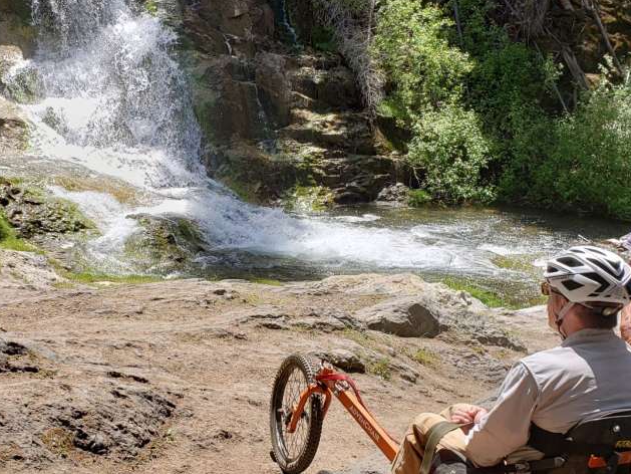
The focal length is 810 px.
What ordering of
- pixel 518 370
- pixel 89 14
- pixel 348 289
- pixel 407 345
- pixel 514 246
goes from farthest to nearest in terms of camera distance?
pixel 89 14 > pixel 514 246 > pixel 348 289 > pixel 407 345 > pixel 518 370

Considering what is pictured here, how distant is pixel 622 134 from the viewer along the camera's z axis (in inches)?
704

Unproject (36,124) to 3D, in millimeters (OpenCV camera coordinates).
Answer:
(-5552, -2254, 15559)

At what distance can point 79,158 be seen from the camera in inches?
587

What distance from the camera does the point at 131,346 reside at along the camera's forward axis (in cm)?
556

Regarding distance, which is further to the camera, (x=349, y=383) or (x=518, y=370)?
(x=349, y=383)

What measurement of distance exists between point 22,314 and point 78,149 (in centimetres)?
977

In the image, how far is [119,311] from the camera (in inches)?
263

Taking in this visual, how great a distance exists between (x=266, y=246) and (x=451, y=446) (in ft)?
32.7

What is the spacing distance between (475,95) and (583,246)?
17.0m

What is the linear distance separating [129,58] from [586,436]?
15.8 metres

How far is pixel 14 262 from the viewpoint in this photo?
27.3ft

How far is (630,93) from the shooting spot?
19.2 meters

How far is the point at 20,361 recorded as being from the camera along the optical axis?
451 cm

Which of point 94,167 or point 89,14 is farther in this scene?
point 89,14

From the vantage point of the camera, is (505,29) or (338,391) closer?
(338,391)

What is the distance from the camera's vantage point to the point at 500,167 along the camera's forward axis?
1887 centimetres

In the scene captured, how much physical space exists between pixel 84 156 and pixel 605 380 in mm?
13532

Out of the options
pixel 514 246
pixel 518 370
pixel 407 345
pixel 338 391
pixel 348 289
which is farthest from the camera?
pixel 514 246

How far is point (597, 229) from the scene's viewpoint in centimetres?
1663

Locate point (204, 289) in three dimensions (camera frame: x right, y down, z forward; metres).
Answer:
(-1.05, 0.49, 7.55)

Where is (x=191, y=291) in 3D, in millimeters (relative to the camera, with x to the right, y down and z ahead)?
(-1156, 507, 7439)

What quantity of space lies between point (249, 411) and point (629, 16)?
68.2 feet
